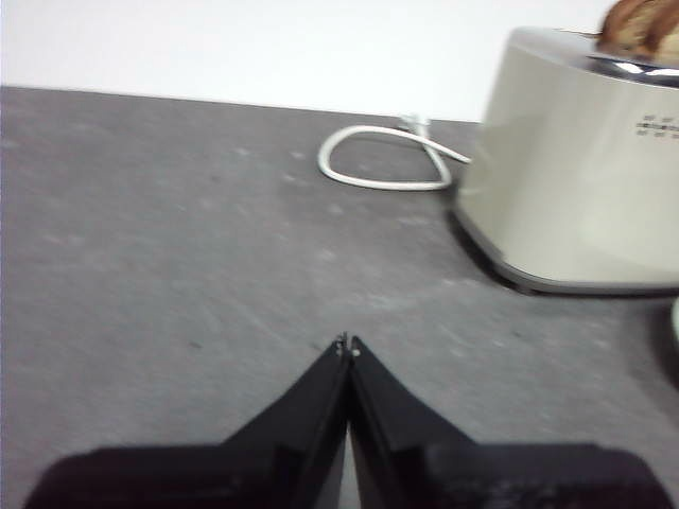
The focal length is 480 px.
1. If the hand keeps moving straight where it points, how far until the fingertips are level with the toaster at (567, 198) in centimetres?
Estimated 21.4 centimeters.
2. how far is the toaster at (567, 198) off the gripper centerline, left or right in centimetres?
Just about 15.3 centimeters to the right.
